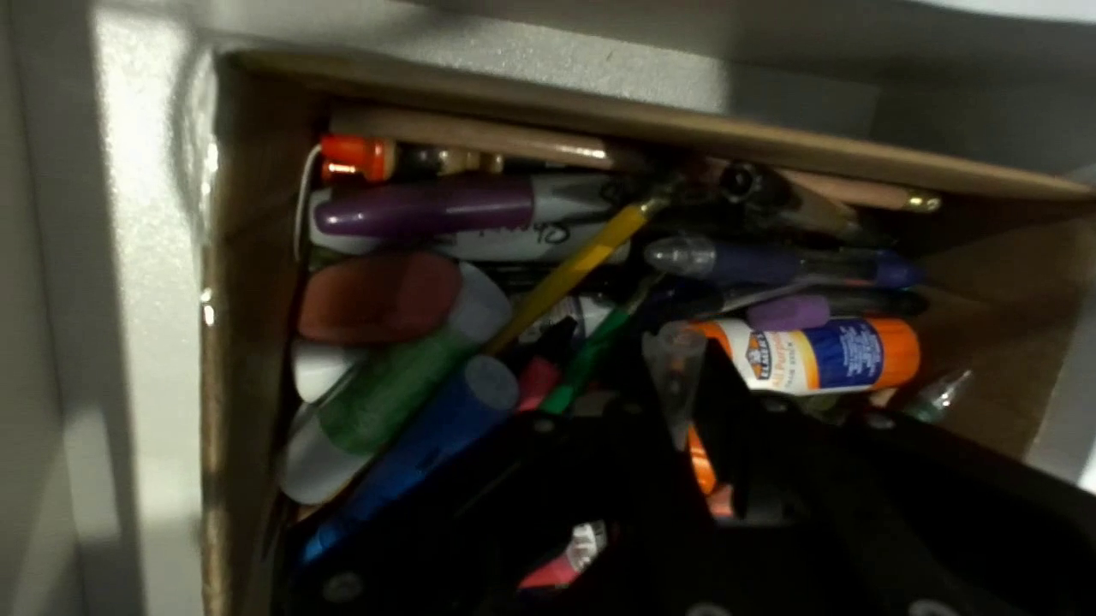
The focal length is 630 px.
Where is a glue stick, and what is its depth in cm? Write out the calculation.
Pixel: (814, 350)
Edges: (805, 330), (805, 395)
Size in pixels = 395 - 330 = 65 px
True size ≈ 2.1 cm
Distance = focal length · true size / size in pixels = 630 · 2.1 / 65 = 20.4 cm
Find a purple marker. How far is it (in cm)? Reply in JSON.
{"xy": [429, 206], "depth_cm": 14.6}
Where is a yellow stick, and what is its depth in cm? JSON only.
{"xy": [573, 270], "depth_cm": 15.9}
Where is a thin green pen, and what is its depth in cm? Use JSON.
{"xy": [591, 359], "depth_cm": 16.2}
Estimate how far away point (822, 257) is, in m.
0.193
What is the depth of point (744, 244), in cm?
17.6
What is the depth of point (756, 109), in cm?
25.1
